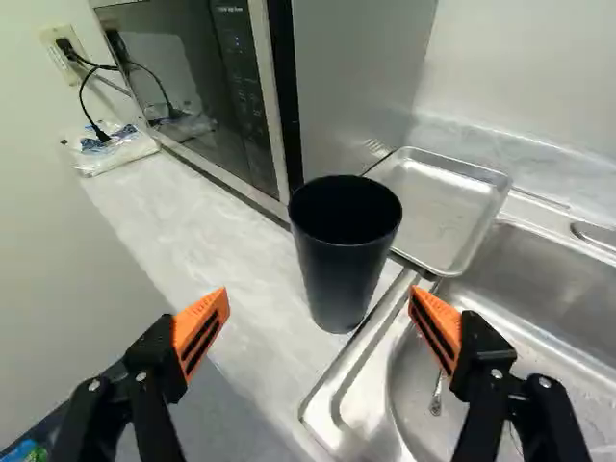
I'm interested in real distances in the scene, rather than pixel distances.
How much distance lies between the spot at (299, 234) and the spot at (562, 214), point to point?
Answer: 52.9 centimetres
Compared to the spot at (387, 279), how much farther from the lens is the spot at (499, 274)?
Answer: 12.7 centimetres
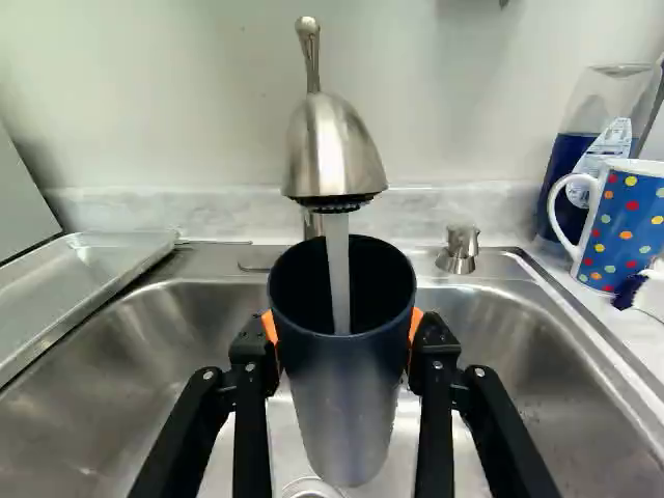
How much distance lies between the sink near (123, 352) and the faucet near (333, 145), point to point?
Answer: 38.5 centimetres
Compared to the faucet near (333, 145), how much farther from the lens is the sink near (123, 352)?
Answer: 20.3 centimetres
